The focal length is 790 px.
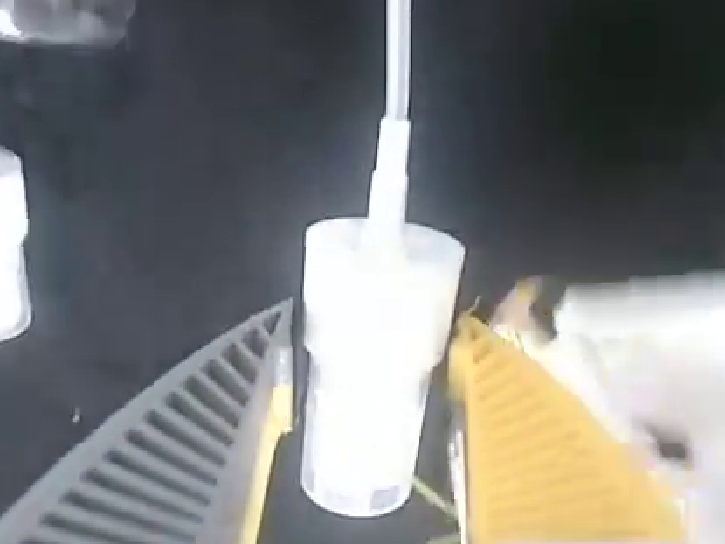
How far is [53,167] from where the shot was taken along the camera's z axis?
0.660 feet

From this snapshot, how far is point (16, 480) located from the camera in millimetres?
250

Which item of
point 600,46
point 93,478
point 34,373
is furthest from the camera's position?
point 34,373

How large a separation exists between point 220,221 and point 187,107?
0.03 m

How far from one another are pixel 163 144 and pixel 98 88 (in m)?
0.02

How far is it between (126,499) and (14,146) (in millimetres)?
135

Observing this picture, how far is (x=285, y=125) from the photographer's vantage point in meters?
0.19

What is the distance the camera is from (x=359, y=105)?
0.19 m

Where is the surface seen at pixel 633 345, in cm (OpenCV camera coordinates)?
(7.1, 1.9, 20.8)

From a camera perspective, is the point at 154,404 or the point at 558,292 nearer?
the point at 154,404

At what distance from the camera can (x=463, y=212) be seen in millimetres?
204

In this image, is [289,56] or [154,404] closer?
[154,404]

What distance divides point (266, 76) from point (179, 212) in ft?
0.14

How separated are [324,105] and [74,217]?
72 mm

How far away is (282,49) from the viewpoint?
7.30 inches

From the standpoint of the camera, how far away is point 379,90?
19.0 cm

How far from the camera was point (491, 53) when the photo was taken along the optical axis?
0.18 m

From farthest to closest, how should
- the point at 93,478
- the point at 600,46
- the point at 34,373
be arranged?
the point at 34,373 → the point at 600,46 → the point at 93,478

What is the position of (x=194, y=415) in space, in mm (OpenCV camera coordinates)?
(-22, 19, 106)

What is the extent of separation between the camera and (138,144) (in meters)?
0.20

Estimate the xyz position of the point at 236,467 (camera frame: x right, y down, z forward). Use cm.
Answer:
(-1.6, 2.4, 10.2)
